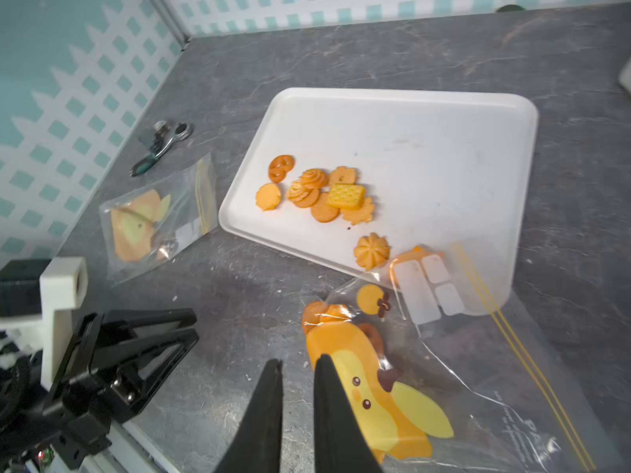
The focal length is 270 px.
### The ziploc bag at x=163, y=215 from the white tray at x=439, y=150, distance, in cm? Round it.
about 45 cm

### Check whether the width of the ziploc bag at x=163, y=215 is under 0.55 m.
yep

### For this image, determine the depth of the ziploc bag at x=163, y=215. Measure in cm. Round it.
about 48 cm

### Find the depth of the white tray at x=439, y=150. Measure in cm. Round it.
about 36 cm

